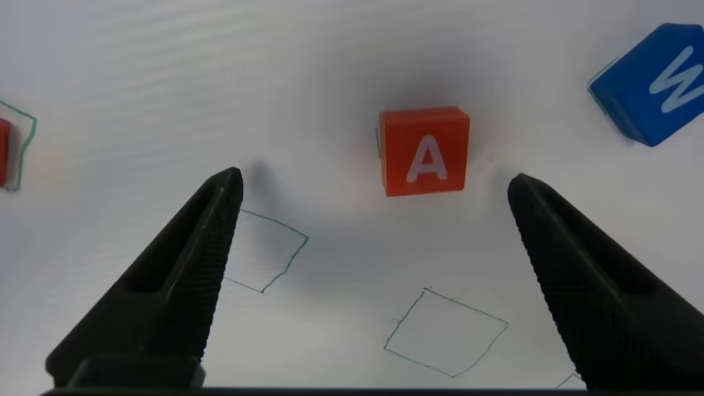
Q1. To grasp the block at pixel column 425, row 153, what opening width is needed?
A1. Maybe 2.9 cm.

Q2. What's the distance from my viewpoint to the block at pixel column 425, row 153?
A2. 12.1 cm.

